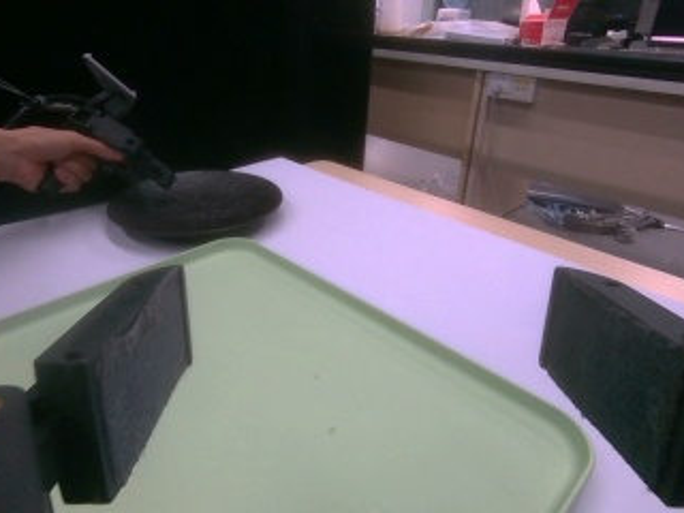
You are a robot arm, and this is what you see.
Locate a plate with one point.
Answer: (x=195, y=201)
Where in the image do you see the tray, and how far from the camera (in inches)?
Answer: (x=319, y=394), 12.4 inches
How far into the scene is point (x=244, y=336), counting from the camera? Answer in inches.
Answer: about 14.3 inches
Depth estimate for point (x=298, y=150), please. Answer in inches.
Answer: about 43.9 inches
